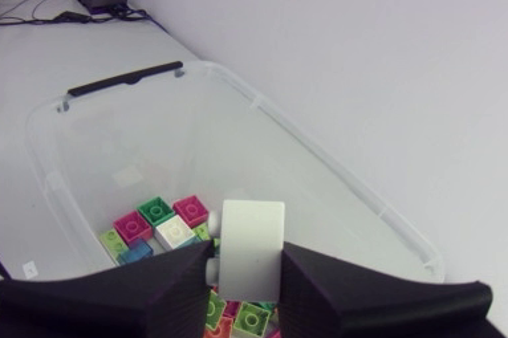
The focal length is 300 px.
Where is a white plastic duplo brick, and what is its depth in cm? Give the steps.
Pixel: (248, 239)
Edges: (241, 302), (249, 200)
Size in pixels = √((249 - 241)² + (302 - 200)²) = 102 px
Physical size ≈ 3.1 cm
Distance = focal length · physical size / size in pixels = 300 · 3.1 / 102 = 9.1 cm
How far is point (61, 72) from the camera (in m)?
0.486
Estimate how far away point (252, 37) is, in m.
0.544
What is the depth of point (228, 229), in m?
0.089
